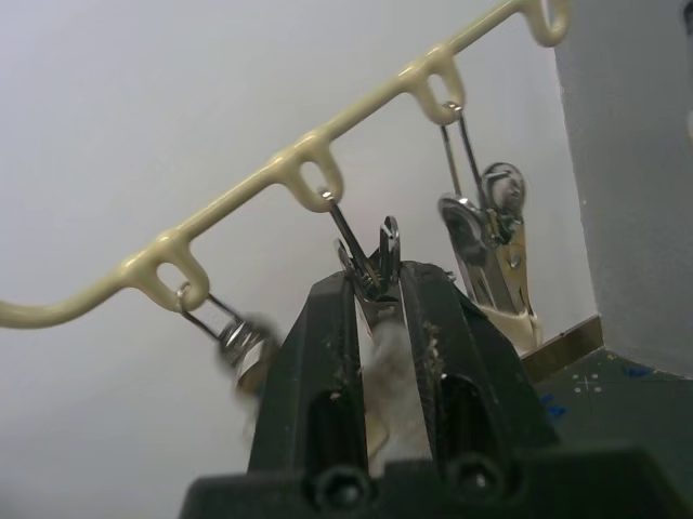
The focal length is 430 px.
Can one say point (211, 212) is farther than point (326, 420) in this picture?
Yes

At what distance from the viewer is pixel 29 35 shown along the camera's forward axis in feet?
1.652

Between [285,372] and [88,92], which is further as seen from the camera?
[88,92]

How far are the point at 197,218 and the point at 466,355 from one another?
0.098 metres

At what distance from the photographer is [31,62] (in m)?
0.514

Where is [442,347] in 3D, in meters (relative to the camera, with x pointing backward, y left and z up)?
(-0.071, -0.016, -0.014)

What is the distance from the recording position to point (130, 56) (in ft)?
1.814

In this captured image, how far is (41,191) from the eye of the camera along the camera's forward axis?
0.565m

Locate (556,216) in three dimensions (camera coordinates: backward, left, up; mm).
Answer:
(-830, -408, 86)

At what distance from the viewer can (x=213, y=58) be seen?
1.901 feet

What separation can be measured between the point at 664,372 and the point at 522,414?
99.0 centimetres

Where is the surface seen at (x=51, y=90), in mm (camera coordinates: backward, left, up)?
(-530, 376, 216)

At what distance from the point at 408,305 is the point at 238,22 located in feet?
2.002

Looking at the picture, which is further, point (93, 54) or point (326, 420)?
point (93, 54)

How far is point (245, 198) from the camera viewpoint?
137 mm

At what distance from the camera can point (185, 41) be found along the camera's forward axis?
22.16 inches

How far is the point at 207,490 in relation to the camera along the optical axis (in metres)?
0.055

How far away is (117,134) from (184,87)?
0.370 ft

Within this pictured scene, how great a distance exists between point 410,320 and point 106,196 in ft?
2.039

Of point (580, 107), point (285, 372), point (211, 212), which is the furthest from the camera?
point (580, 107)

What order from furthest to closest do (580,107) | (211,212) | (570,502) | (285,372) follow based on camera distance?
(580,107), (211,212), (285,372), (570,502)

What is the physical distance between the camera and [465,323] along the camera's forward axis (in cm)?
7.6
